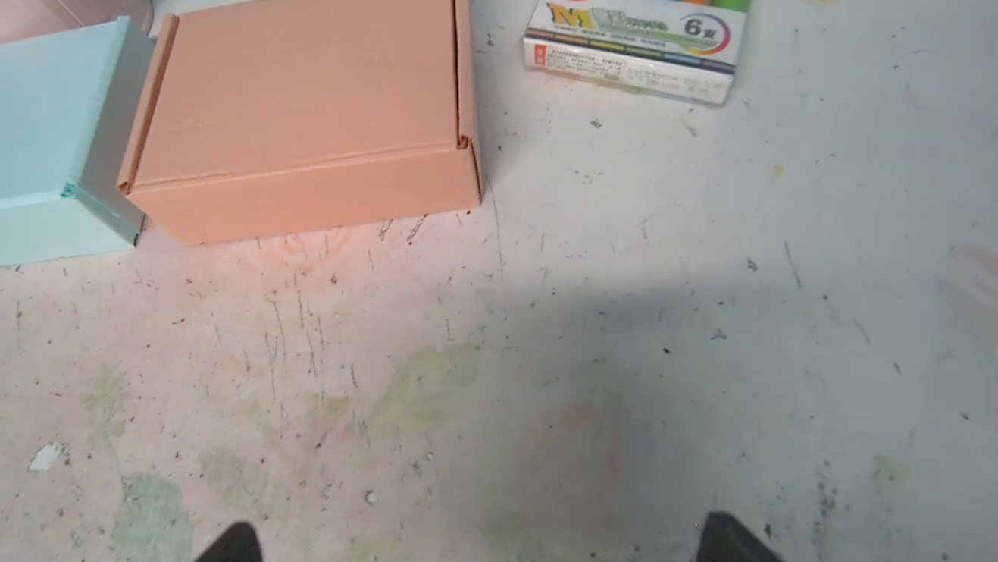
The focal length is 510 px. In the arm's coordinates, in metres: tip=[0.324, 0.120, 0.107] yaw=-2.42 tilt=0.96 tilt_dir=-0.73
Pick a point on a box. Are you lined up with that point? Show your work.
Box: at (306, 111)
Spot straight below the gripper: (517, 543)
Offset right in the picture ~ -0.081 m
Offset up in the picture ~ 0.156 m
Picture right, in the arm's axes = (cos(yaw), sin(yaw)) = (cos(-2.42), sin(-2.42)) = (-0.751, -0.661)
Picture up, in the arm's axes = (-sin(yaw), cos(yaw)) = (0.661, -0.751)
Move = offset right * picture right + offset up * picture up = -0.081 * (-0.751, -0.661) + 0.156 * (0.661, -0.751) = (0.164, -0.064) m
Goal = tip + move = (0.324, 0.120) + (0.164, -0.064) = (0.488, 0.056) m
Length of the move = sqrt(0.164**2 + (-0.064)**2) = 0.176 m
Lined up (within 0.02 m)? 0.176 >= 0.02, so no
